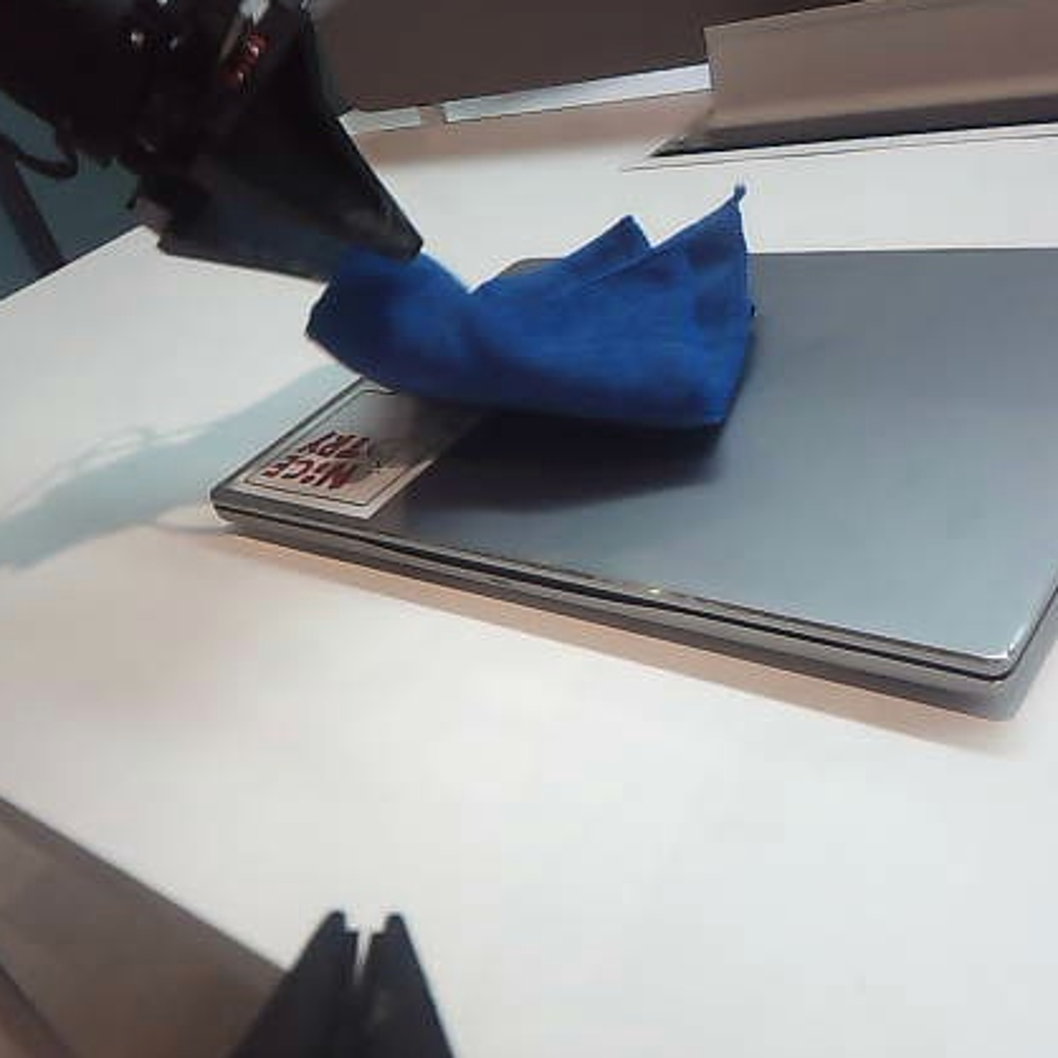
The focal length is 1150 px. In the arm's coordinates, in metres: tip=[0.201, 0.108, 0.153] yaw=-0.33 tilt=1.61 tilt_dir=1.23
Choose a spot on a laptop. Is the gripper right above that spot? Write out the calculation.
Laptop: at (892, 472)
Where the gripper would land: below the picture
Gap right in the picture ~ 0.106 m
Gap up in the picture ~ 0.250 m
Picture right, in the arm's axes = (cos(yaw), sin(yaw)) = (cos(-0.33), sin(-0.33)) = (0.946, -0.324)
Picture up, in the arm's axes = (-sin(yaw), cos(yaw)) = (0.324, 0.946)
Move = gap right * picture right + gap up * picture up = 0.106 * (0.946, -0.324) + 0.250 * (0.324, 0.946) = (0.181, 0.202) m
Goal = tip + move = (0.201, 0.108) + (0.181, 0.202) = (0.382, 0.310) m
Distance to move = sqrt(0.181**2 + 0.202**2) = 0.271 m
Lined up (within 0.02 m)? 0.271 >= 0.02, so no
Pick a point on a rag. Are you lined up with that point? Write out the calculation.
Rag: at (550, 330)
Where the gripper would land: below the picture
Gap right in the picture ~ 0.009 m
Gap up in the picture ~ 0.381 m
Picture right, in the arm's axes = (cos(yaw), sin(yaw)) = (cos(-0.33), sin(-0.33)) = (0.946, -0.324)
Picture up, in the arm's axes = (-sin(yaw), cos(yaw)) = (0.324, 0.946)
Move = gap right * picture right + gap up * picture up = 0.009 * (0.946, -0.324) + 0.381 * (0.324, 0.946) = (0.132, 0.358) m
Goal = tip + move = (0.201, 0.108) + (0.132, 0.358) = (0.333, 0.466) m
Distance to move = sqrt(0.132**2 + 0.358**2) = 0.382 m
Lined up (within 0.02 m)? 0.382 >= 0.02, so no
